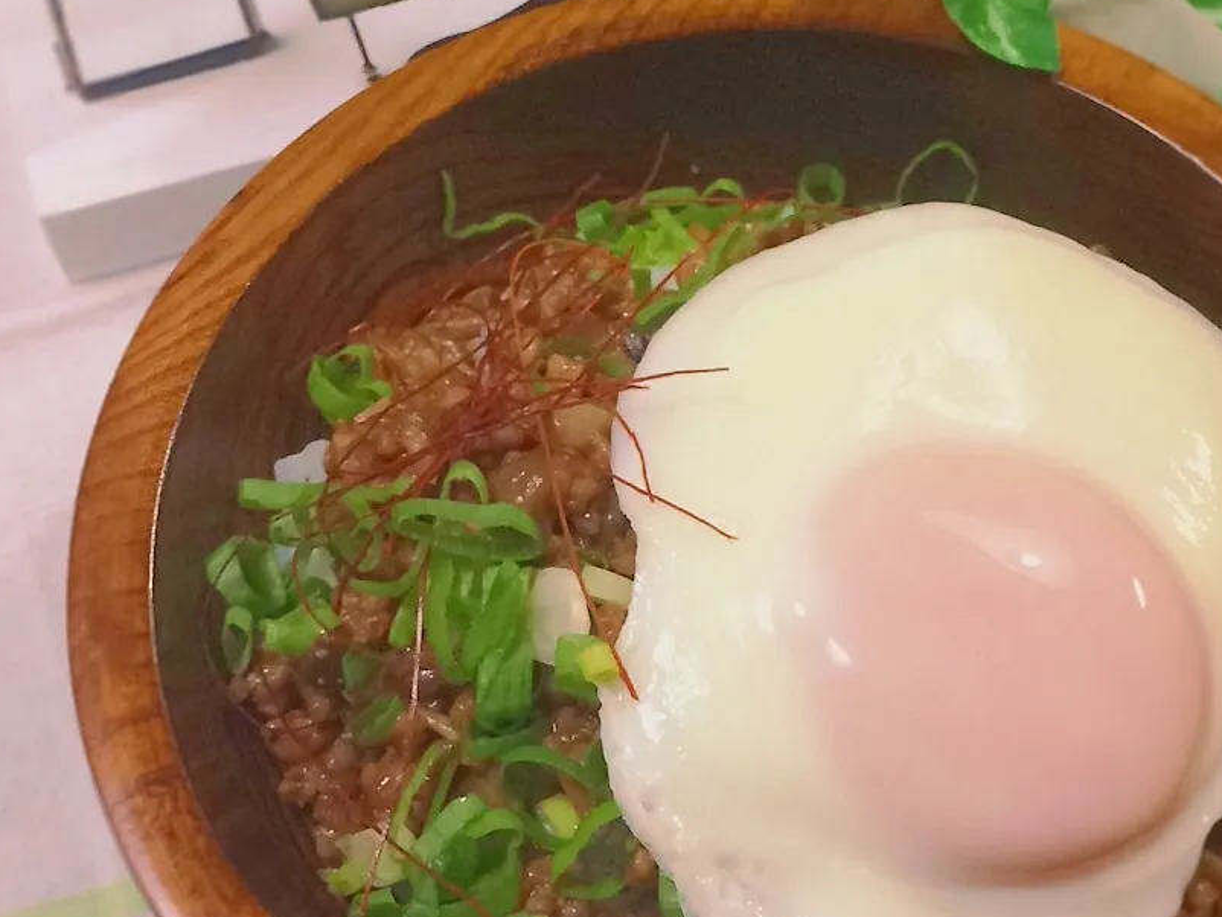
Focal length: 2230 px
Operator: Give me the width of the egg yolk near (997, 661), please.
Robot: 45 millimetres.
